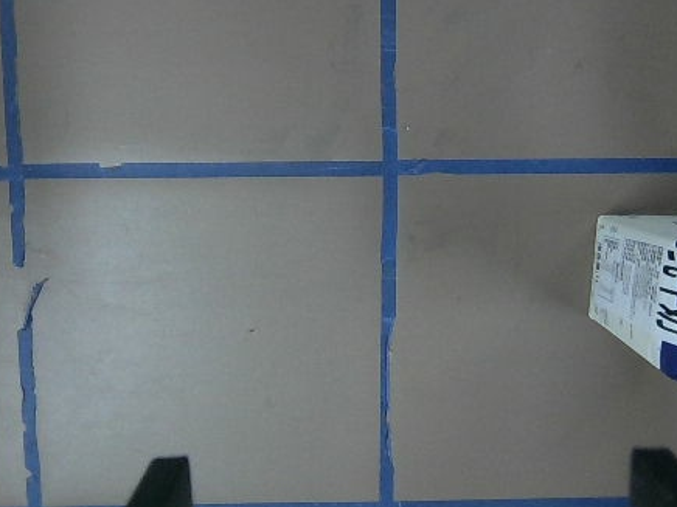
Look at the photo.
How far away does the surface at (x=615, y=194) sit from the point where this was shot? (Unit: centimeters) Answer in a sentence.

Seen from the camera, the surface at (x=615, y=194) lies at a depth of 47.7 cm.

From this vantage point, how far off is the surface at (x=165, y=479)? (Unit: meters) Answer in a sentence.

The distance between the lens and the surface at (x=165, y=479) is 0.137 m.

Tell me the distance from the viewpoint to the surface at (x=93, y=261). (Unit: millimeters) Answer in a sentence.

Measured from the camera, the surface at (x=93, y=261) is 483 mm away.

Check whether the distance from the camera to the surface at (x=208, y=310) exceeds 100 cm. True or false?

false

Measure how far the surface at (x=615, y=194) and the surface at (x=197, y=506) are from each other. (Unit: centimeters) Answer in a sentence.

The Euclidean distance from the surface at (x=615, y=194) to the surface at (x=197, y=506) measures 35.7 cm.

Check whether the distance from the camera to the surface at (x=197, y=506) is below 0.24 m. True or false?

false

